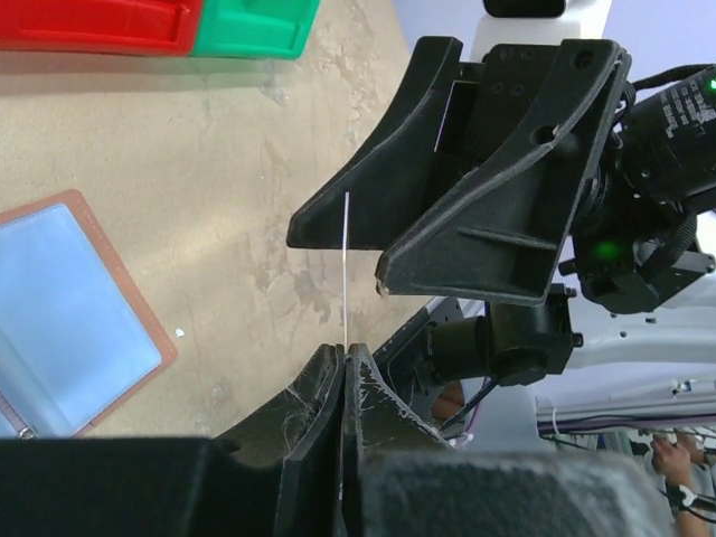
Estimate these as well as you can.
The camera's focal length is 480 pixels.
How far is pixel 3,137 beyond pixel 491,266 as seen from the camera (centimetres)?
It's 5.0 cm deeper.

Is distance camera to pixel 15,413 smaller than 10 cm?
No

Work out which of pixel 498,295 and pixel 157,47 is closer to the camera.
Pixel 498,295 sits closer.

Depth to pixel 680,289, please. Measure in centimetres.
I'd say 30.0 cm.

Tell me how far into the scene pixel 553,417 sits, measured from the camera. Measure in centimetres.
About 71.8 cm.

